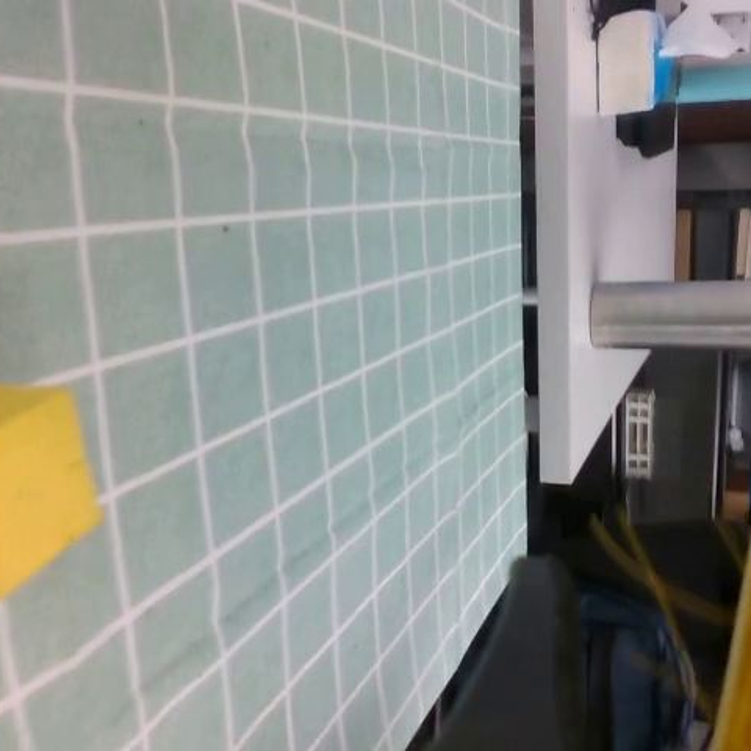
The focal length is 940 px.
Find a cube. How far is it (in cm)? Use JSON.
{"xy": [25, 485], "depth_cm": 20.7}
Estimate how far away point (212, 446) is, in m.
0.336
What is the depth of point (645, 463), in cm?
246.0
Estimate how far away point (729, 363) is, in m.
2.404
